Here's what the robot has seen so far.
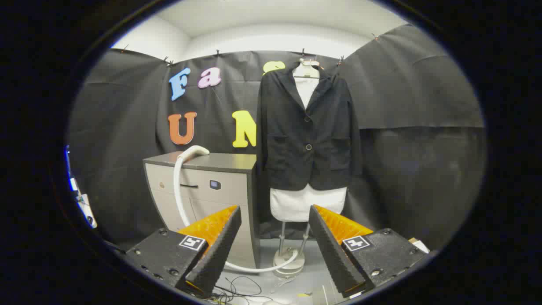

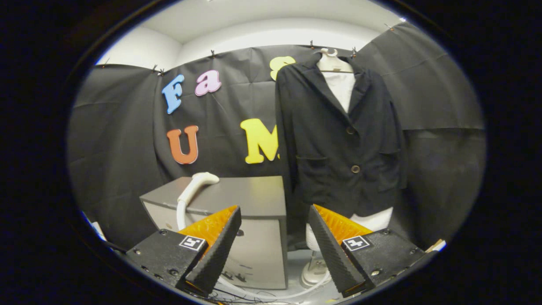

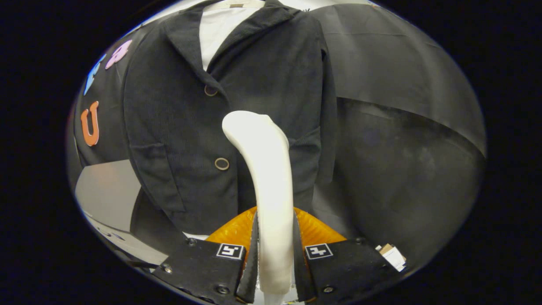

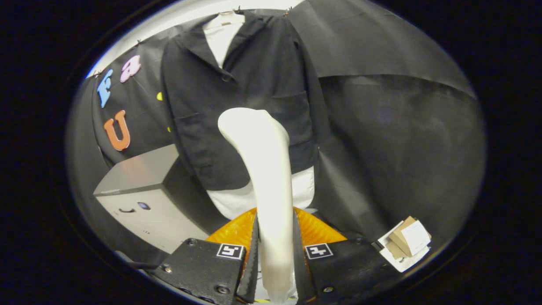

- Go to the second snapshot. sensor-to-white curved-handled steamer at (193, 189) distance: 39.4cm
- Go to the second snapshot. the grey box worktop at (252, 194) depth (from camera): 41.9cm
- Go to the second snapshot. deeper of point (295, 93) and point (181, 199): point (295, 93)
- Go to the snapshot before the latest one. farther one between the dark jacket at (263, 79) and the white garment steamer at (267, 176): the dark jacket
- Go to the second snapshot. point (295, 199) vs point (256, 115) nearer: point (295, 199)
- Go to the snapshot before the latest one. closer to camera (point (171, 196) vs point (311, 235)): point (311, 235)
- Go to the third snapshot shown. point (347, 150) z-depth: 50.1cm
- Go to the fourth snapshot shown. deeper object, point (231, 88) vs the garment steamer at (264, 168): point (231, 88)
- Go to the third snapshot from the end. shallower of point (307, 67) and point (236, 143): point (307, 67)
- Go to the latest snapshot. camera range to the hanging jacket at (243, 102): 26.9cm
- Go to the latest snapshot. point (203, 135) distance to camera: 28.4cm
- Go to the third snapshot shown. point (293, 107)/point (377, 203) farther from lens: point (377, 203)
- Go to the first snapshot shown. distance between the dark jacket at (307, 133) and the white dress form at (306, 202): 31.9cm
